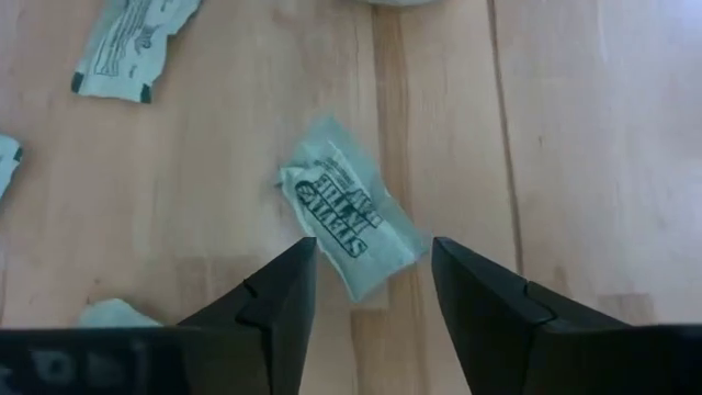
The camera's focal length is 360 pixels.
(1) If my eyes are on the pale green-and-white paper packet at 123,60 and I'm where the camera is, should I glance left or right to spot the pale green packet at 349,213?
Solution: right
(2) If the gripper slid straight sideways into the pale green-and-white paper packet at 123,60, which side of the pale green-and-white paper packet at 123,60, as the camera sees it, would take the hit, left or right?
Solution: right
